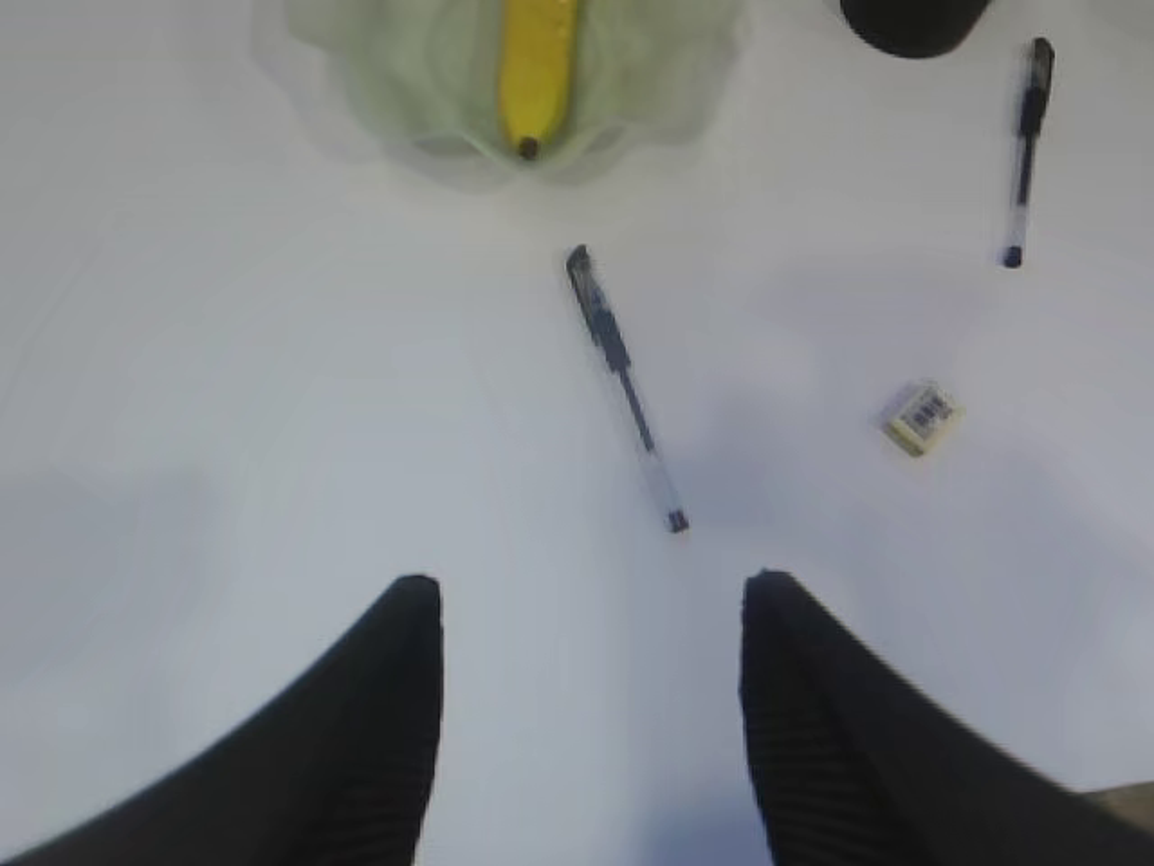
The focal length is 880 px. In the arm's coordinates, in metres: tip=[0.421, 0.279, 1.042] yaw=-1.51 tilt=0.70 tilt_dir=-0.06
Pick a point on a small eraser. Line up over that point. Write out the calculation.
Small eraser: at (920, 415)
Spot straight below the gripper: (520, 682)
Offset right in the image ≈ 0.186 m
Offset up in the image ≈ 0.122 m
Image right, in the arm's axes = (cos(yaw), sin(yaw)) = (cos(-1.51), sin(-1.51)) = (0.061, -0.998)
Image up, in the arm's axes = (-sin(yaw), cos(yaw)) = (0.998, 0.061)
Move = offset right × image right + offset up × image up = 0.186 × (0.061, -0.998) + 0.122 × (0.998, 0.061) = (0.133, -0.178) m
Goal = tip + move = (0.421, 0.279) + (0.133, -0.178) = (0.554, 0.101) m
Distance to move = √(0.133² + (-0.178)²) = 0.222 m
Already lined up (within 0.02 m)? 0.222 ≥ 0.02, so no
